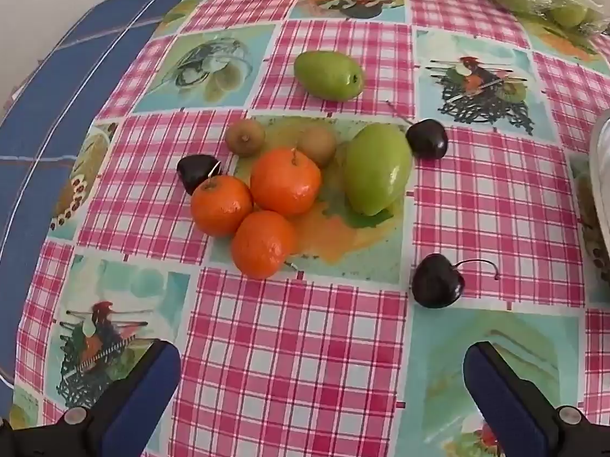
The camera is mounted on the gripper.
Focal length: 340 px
Ignore everything else; how wide is the green fruit located at (377,164)? In mm, please.

Around 38 millimetres

Give me the range from the camera to the orange located at (286,179). In mm, please.

Around 177 millimetres

